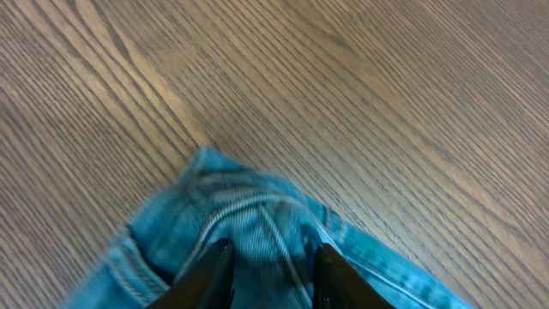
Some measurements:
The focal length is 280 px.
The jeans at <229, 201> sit 7.1cm from the gripper's fingertips.
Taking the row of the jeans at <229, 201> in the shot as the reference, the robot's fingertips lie below it.
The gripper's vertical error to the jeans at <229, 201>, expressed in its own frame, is 2.3cm down.
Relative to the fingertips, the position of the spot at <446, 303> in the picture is lower.
